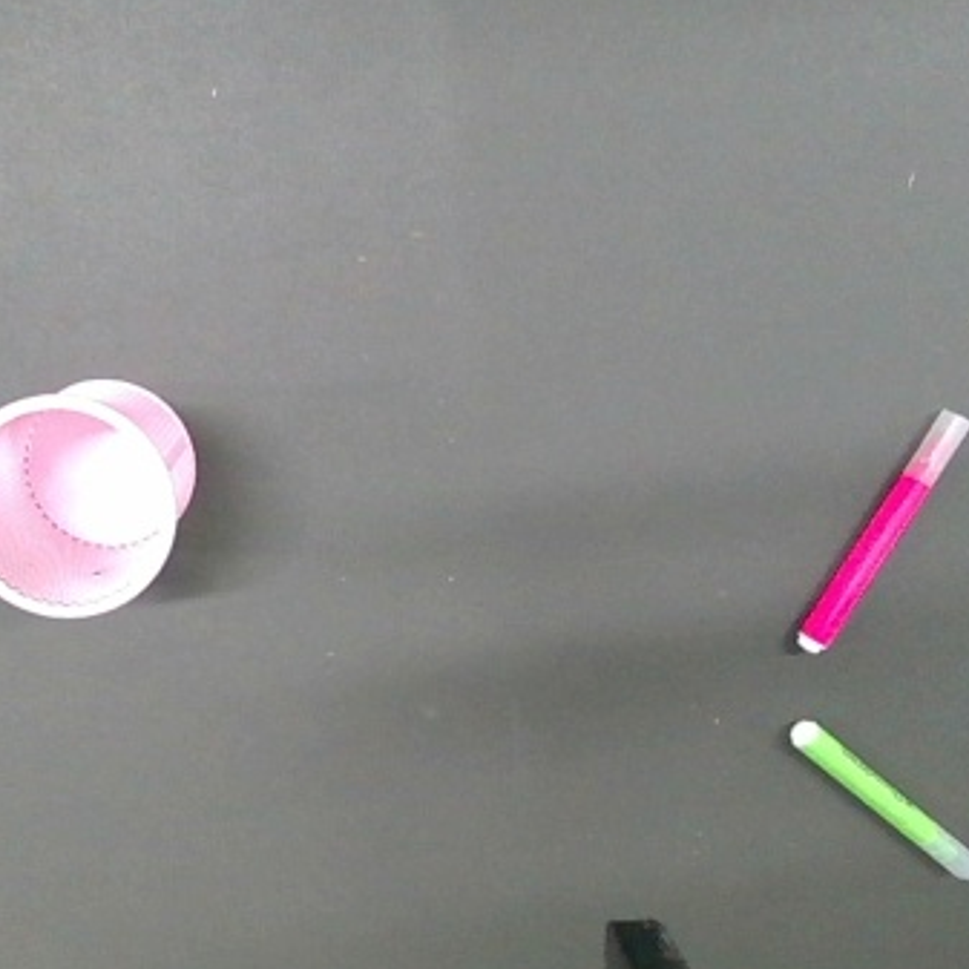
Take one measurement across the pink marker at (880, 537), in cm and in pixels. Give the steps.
Actual span ≈ 13.4 cm
Edge pixels: (805, 652), (960, 417)
Span in pixels = √((960 − 805)² + (652 − 417)²) = 282 px
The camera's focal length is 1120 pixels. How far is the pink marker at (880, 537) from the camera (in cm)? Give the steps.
Depth = focal length × actual span / span in pixels = 1120 × 13.4 / 282 = 53.2 cm
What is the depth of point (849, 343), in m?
0.53
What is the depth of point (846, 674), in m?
0.57
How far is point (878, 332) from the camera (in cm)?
52.5
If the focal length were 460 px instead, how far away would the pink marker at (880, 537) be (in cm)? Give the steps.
Depth = focal length × actual span / span in pixels = 460 × 13.4 / 282 = 21.9 cm
